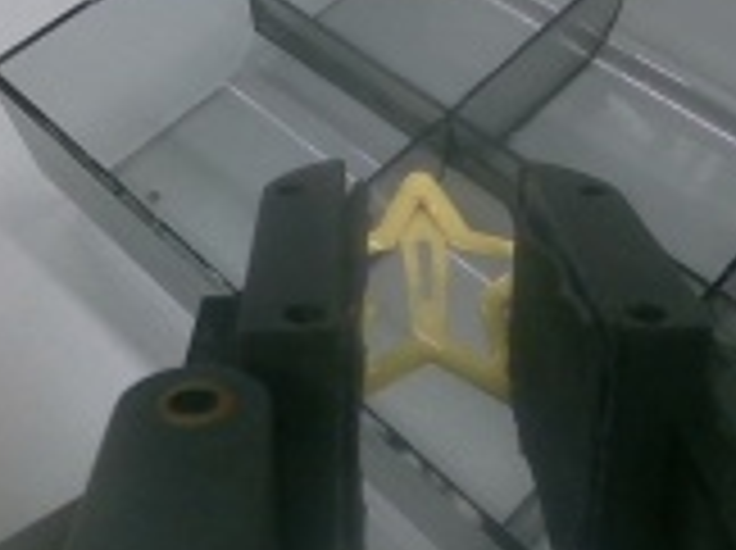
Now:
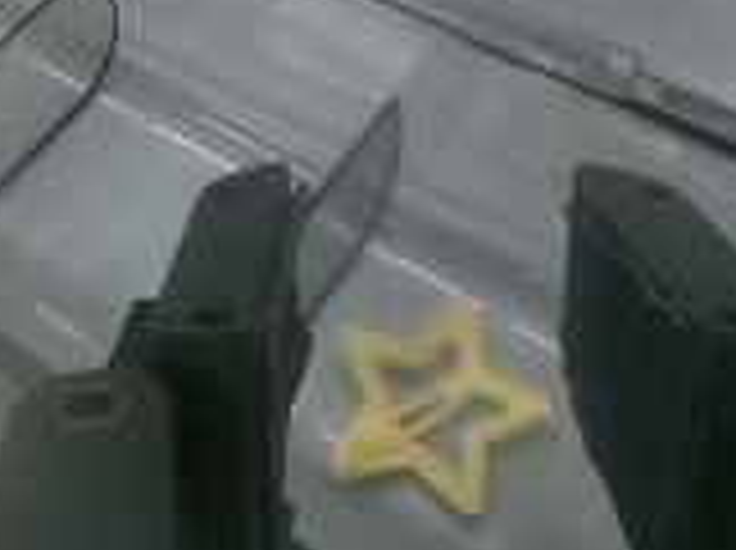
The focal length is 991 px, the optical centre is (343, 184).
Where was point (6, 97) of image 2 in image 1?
[549, 52]
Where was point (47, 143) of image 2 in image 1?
[555, 94]
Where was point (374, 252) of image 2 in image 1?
out of view
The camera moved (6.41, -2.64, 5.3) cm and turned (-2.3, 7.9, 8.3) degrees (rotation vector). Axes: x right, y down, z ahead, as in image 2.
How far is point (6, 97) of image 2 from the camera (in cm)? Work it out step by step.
In image 1: (549, 52)
Lens distortion: small
With the camera's turn undone = (549, 52) rotated by (2.3, -7.9, -8.3) degrees = (387, -4)
Parallax in x = 387 - 6 = 381 px
Pixels from centre = 387 - 343 = 44 px
Depth = (focal length * move right - pixels from centre * move ahead) / parallax = (991 * 6.41 - 44 * 5.3) / 381 = (6352.31 - 233.2) / 381 = 6119.11 / 381 = 16.1 cm
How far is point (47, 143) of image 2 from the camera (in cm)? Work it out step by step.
In image 1: (555, 94)
Lens distortion: small
With the camera's turn undone = (555, 94) rotated by (2.3, -7.9, -8.3) degrees = (399, 36)
Parallax in x = 399 - 47 = 352 px
Pixels from centre = 399 - 343 = 56 px
Depth = (focal length * move right - pixels from centre * move ahead) / parallax = (991 * 6.41 - 56 * 5.3) / 352 = (6352.31 - 296.8) / 352 = 6055.51 / 352 = 17.2 cm
